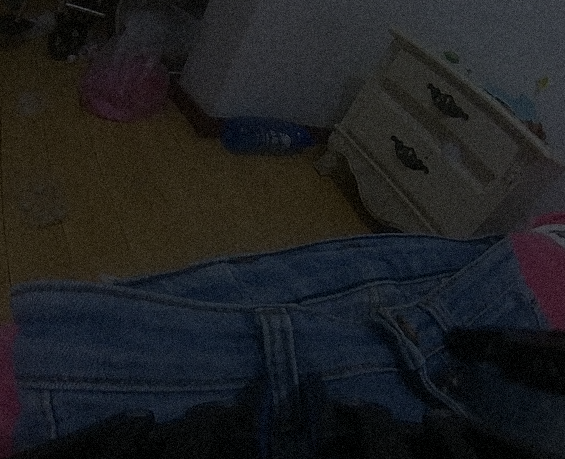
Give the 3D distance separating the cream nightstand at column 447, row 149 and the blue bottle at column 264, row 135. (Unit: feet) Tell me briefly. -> Best guess: 1.9 ft.
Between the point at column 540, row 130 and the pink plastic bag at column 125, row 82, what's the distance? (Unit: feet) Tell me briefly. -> Somewhere around 4.0 ft.
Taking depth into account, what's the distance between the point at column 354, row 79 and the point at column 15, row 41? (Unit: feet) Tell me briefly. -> Straight line: 4.7 ft.
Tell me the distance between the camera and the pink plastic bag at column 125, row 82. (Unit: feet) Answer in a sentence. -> It's 3.9 ft away.
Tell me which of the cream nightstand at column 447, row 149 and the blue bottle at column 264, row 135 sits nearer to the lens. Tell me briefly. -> The cream nightstand, by the look of it.
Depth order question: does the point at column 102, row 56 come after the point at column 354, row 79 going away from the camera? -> No
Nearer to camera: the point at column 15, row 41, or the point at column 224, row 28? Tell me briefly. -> The point at column 224, row 28.
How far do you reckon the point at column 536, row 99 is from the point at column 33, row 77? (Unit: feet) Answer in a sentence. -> My estimate is 5.9 ft.
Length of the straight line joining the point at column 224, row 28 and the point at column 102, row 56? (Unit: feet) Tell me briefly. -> Roughly 1.4 ft in a straight line.
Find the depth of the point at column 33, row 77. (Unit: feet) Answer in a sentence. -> It's about 4.1 ft away.
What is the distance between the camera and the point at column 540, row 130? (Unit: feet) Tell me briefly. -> 3.0 ft.
